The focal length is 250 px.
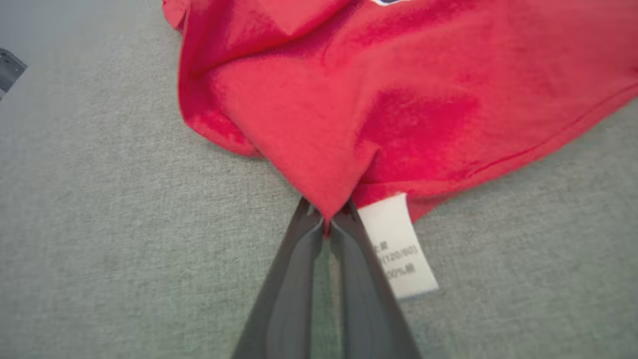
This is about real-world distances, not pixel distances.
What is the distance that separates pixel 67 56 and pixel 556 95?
0.36 meters

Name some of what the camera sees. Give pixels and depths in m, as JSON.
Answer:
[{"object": "red jersey", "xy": [398, 100], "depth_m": 0.110}]

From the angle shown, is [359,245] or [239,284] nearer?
[359,245]

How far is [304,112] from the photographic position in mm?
117

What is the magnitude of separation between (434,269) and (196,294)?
0.303ft

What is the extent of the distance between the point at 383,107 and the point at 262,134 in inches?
2.18

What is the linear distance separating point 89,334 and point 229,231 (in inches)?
2.66

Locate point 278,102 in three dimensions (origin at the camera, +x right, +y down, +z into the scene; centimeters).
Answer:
(-1.9, -3.3, 11.9)

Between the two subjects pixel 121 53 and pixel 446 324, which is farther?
pixel 121 53

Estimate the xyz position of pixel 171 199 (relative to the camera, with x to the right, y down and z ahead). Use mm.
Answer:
(-69, 14, 113)

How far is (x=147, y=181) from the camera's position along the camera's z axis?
0.394 ft

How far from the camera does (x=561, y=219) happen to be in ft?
0.30

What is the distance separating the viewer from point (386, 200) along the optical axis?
97 mm

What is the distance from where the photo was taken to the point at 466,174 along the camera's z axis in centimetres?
10.2

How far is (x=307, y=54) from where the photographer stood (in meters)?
0.14

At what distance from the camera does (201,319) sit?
9.0 cm

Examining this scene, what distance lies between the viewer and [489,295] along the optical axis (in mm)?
84
